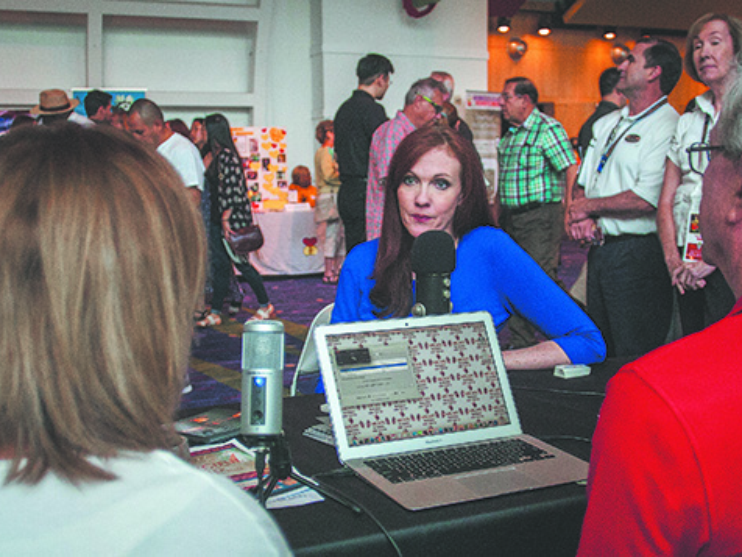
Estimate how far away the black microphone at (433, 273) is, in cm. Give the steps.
Edges: (433, 230), (433, 316)
True span parallel to the image plane ≈ 17.4 cm
Apparent span = 316 - 230 = 86 px
Focal length ≈ 780 px
Depth = focal length × true span / apparent span = 780 × 17.4 / 86 = 157.8 cm
